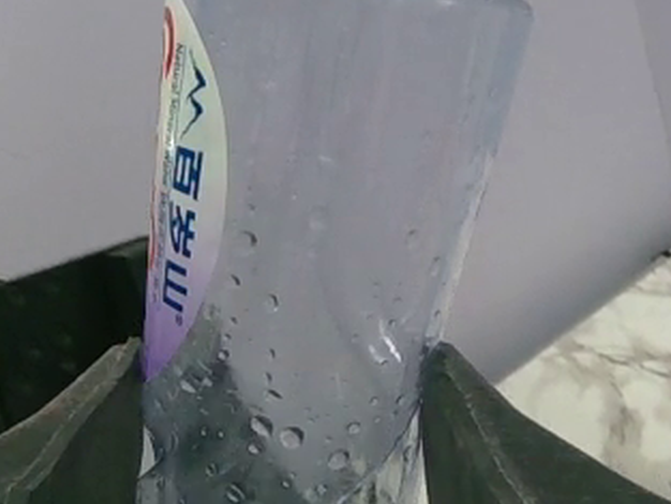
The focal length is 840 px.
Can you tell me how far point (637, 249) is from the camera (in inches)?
34.99

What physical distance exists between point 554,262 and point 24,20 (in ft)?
1.754

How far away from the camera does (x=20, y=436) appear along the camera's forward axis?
0.102 meters

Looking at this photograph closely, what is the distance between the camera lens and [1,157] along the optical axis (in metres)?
0.580

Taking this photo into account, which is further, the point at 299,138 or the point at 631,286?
the point at 631,286

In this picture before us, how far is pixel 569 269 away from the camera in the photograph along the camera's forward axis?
2.786 ft

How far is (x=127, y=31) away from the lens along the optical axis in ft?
1.961

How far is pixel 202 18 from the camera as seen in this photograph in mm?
112

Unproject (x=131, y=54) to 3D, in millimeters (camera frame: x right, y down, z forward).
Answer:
(-147, -142, 603)

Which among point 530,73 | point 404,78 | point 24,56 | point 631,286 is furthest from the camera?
point 631,286

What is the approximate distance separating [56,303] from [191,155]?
126mm

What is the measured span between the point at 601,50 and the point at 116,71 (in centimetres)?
46.1

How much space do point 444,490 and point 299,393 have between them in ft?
0.090

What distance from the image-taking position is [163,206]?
12.5 centimetres

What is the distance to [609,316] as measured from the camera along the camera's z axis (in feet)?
2.645

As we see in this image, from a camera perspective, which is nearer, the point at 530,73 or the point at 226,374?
the point at 226,374

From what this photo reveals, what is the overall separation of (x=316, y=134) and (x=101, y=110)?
1.722 ft

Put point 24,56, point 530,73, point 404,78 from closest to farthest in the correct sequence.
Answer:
1. point 404,78
2. point 24,56
3. point 530,73

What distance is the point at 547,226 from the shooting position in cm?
82.4

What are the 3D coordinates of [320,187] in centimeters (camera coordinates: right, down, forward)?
(-0.2, -0.9, 11.5)

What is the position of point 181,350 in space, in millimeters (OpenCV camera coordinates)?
(-24, 15, 128)

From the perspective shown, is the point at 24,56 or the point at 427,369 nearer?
the point at 427,369

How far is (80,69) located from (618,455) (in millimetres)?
501
